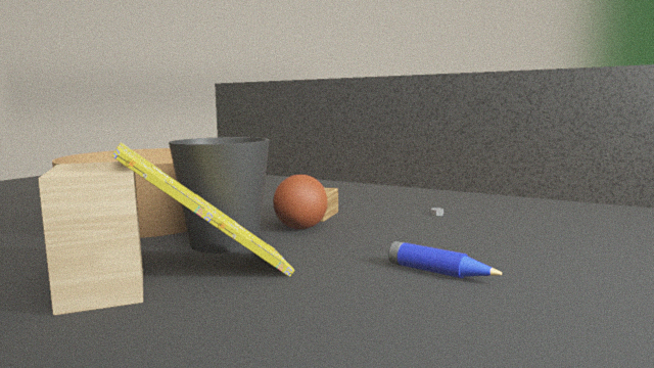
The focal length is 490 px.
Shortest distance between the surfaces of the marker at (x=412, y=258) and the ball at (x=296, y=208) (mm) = 110
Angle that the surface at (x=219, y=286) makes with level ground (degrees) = 0
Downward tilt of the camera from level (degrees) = 9
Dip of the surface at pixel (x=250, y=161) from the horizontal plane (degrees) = 82
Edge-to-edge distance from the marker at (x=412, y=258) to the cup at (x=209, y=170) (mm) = 127
